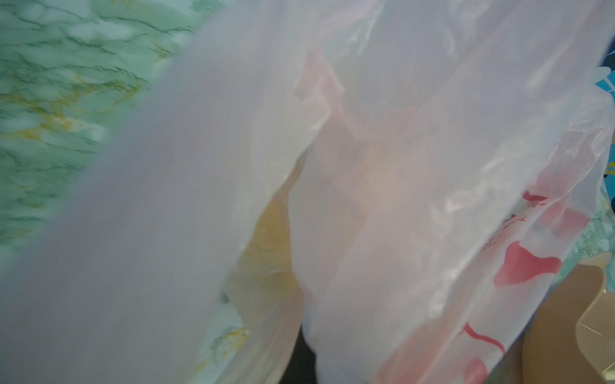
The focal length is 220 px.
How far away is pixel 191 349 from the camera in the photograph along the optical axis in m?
0.121

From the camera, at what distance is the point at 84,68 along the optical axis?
0.126 meters

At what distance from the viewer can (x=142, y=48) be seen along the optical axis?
0.142m

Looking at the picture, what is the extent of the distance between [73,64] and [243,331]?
179 mm

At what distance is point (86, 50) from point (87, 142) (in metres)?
0.054

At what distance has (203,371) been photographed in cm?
12.3

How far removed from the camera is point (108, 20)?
137 mm

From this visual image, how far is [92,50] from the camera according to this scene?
0.130 meters

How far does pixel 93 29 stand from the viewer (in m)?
0.132

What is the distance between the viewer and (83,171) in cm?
11.7

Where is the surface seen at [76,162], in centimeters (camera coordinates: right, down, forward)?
(-13.1, -0.9, 11.7)

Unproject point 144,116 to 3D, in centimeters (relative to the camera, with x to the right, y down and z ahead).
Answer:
(-10.7, -3.7, 13.3)

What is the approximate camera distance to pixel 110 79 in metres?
0.131

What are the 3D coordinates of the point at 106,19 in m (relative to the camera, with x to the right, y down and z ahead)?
(-0.134, -0.095, 0.136)
